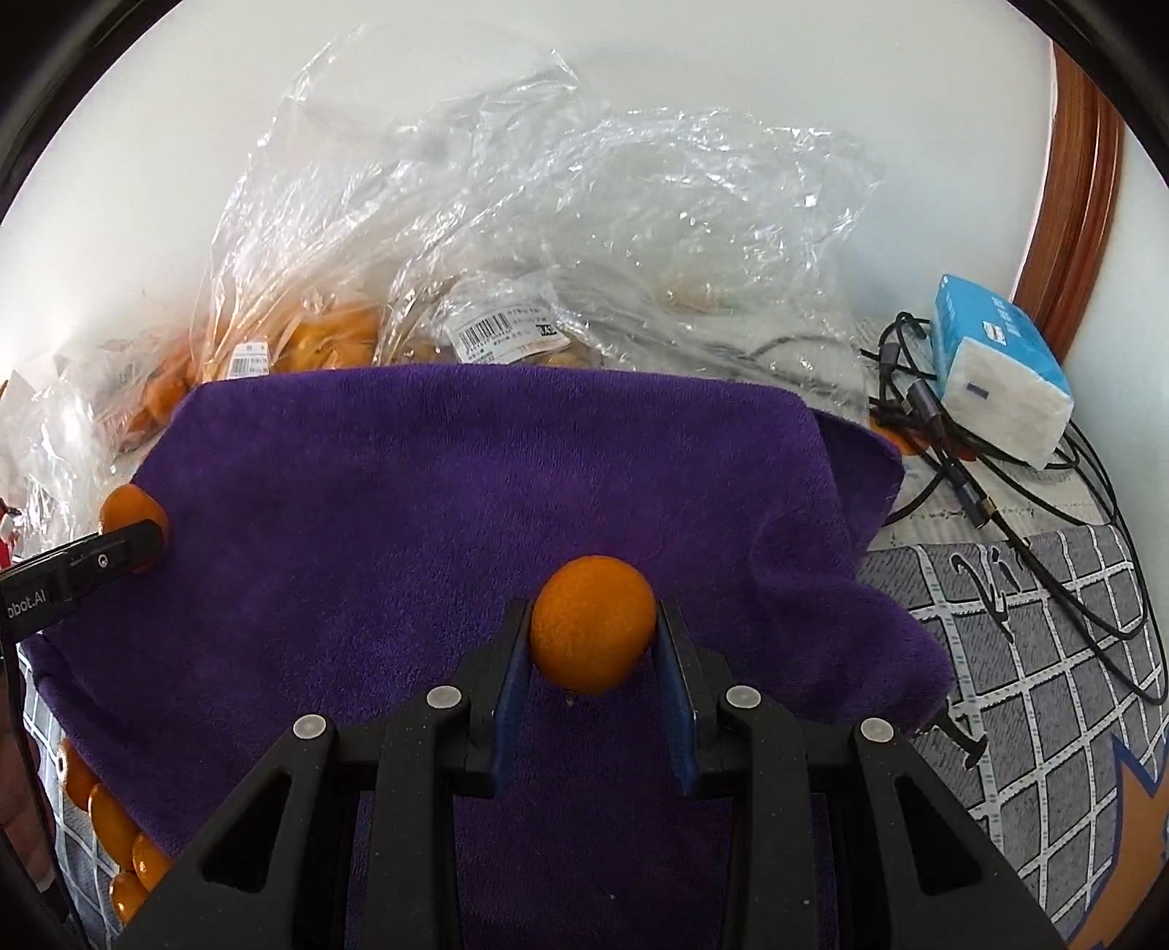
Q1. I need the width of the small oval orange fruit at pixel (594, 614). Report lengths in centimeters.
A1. It's about 2.9 cm across.

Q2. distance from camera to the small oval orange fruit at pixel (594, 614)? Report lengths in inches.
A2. 4.0 in or so.

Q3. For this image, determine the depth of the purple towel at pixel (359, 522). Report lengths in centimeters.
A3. Close to 16.6 cm.

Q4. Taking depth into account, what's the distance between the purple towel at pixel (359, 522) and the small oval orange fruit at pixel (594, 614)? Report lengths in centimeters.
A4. Close to 11.7 cm.

